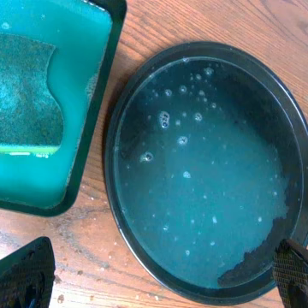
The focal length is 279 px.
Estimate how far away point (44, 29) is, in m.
0.31
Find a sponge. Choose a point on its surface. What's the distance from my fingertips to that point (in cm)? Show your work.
Where the fingertips would meet: at (161, 253), depth ≈ 9.5 cm
Sponge: at (21, 94), depth ≈ 27.2 cm
Ahead = object depth - fingertip depth = 27.2 - 9.5 = 17.7 cm
Right of the fingertips ≈ -14.0 cm
Down from the fingertips ≈ -9.3 cm
Total distance = sqrt(ahead^2 + right^2 + down^2) = sqrt(17.7^2 + (-14.0)^2 + (-9.3)^2) = 24.4 cm
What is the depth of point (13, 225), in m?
0.28
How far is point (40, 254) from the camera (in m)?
0.09
